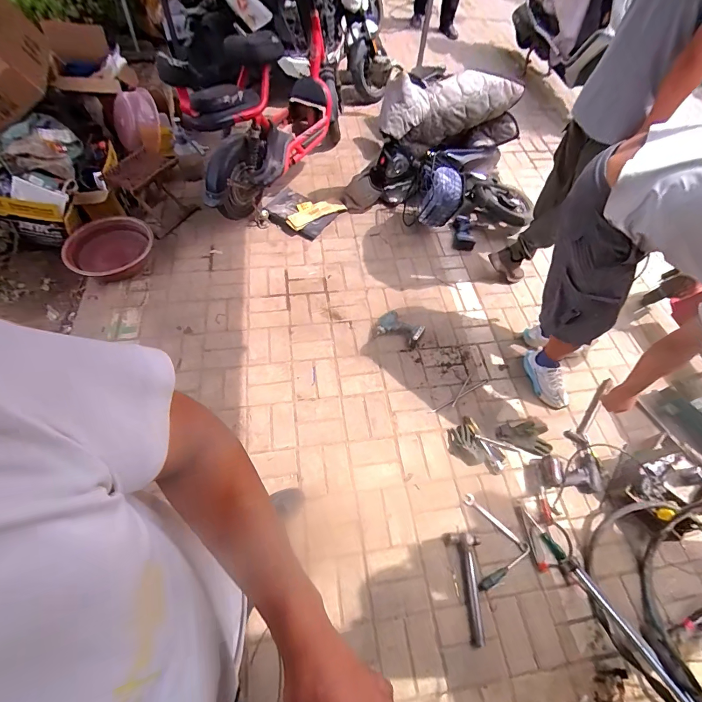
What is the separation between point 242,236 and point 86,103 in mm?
1115

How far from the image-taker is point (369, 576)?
1.199m

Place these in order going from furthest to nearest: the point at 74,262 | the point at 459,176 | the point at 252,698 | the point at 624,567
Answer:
the point at 459,176, the point at 74,262, the point at 624,567, the point at 252,698

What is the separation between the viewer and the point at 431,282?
1.856 m

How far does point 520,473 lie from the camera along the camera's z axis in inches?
54.79

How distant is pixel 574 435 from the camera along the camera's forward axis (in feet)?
4.910

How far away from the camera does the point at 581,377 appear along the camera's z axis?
1629mm

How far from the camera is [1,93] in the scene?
1.609 meters

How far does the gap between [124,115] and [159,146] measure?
0.721ft

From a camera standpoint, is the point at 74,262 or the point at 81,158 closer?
the point at 74,262

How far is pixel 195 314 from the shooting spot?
5.517ft

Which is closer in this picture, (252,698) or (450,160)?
(252,698)

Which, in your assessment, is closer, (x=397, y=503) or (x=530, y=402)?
(x=397, y=503)

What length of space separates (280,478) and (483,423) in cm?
85.8

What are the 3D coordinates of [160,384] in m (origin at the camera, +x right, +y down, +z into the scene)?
(-0.134, 0.024, 0.252)

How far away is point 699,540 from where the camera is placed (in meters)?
1.326

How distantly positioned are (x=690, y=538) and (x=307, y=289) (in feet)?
6.096

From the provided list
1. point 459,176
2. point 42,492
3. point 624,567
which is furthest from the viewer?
point 459,176

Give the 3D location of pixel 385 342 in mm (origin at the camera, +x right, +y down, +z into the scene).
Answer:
(163, -38, 1672)

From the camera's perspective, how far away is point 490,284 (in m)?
1.848

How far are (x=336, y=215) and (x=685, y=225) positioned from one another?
1.504 metres

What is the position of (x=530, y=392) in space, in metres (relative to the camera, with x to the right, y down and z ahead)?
(0.789, 0.184, 1.576)

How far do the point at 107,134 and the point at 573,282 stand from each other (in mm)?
2489
